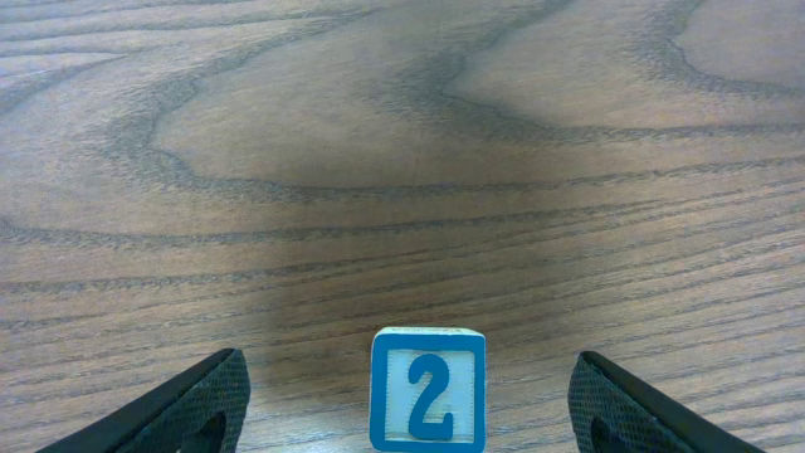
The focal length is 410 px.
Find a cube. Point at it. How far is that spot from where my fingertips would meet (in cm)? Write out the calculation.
Where the fingertips would meet: pixel (401, 372), depth ≈ 9.5 cm
Cube: pixel (429, 359), depth ≈ 10.6 cm
Forward = object depth - fingertip depth = 10.6 - 9.5 = 1.1 cm
Right of the fingertips ≈ 0.7 cm
Down from the fingertips ≈ 0.0 cm
Straight-line distance = √(forward² + right² + down²) = √(1.1² + 0.7² + 0.0²) = 1.3 cm
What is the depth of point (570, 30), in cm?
16.1
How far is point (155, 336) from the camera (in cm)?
13.9
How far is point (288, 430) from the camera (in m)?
0.133
